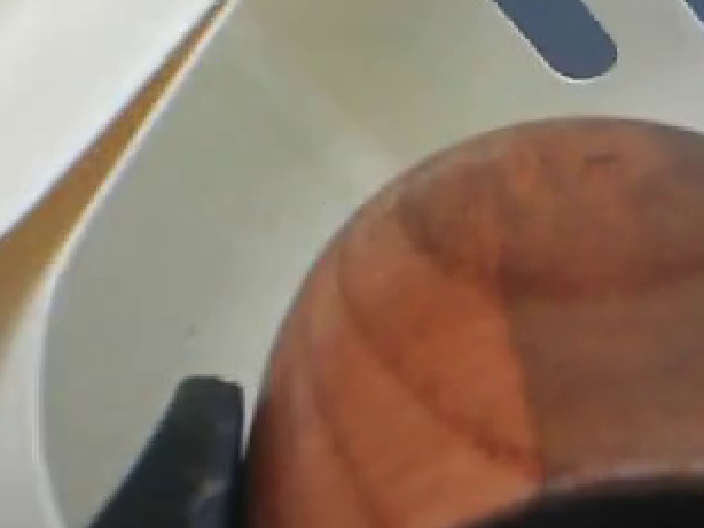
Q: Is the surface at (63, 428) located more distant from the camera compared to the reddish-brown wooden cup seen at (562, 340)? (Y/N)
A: Y.
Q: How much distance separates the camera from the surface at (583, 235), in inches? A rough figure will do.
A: 4 inches.
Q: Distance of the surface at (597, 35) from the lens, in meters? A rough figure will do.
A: 0.40 meters.
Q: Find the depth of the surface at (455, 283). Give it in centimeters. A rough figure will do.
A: 10 centimeters.
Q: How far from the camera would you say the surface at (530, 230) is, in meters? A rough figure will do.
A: 0.10 meters.
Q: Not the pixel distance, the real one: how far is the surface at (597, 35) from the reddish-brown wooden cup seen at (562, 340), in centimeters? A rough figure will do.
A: 33 centimeters.
